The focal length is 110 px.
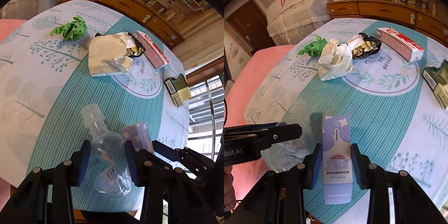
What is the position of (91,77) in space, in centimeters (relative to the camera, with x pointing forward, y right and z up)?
(18.9, -3.7, 6.4)

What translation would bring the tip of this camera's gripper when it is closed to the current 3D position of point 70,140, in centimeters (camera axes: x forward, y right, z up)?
(2.1, -5.6, -0.2)

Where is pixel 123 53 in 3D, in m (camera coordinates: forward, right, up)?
(0.153, 0.020, 0.095)

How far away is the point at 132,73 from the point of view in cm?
23.8

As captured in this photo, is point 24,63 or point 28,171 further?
point 24,63

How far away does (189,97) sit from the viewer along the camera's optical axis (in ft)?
0.942

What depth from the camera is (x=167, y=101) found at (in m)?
0.284

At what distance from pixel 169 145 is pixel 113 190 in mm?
213

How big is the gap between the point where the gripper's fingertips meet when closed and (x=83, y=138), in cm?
4.8

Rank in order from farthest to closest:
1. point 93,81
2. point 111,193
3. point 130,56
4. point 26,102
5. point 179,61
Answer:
point 179,61, point 130,56, point 93,81, point 26,102, point 111,193

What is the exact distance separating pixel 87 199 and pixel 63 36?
1.060ft

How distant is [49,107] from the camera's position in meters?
0.145

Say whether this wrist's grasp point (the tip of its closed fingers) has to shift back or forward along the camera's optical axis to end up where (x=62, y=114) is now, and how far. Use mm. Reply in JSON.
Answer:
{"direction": "forward", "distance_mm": 24}

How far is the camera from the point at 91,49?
171 mm

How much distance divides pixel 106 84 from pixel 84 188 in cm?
19.2

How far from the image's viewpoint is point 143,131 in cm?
15.7

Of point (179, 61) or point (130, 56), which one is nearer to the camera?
point (130, 56)

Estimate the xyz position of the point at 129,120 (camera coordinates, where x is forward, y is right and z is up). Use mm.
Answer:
(205, 35, -16)

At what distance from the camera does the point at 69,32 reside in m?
0.161

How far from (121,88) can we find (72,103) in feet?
0.338

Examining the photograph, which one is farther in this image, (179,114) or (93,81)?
(179,114)

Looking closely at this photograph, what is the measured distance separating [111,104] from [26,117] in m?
0.150

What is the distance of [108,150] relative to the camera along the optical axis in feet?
0.399

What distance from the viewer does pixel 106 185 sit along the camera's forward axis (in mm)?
103

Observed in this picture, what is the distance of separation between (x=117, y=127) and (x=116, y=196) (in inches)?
4.63

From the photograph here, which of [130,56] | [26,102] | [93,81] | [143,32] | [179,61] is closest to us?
[26,102]

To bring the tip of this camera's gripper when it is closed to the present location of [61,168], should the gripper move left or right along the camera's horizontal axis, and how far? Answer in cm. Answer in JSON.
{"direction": "left", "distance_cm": 3.1}
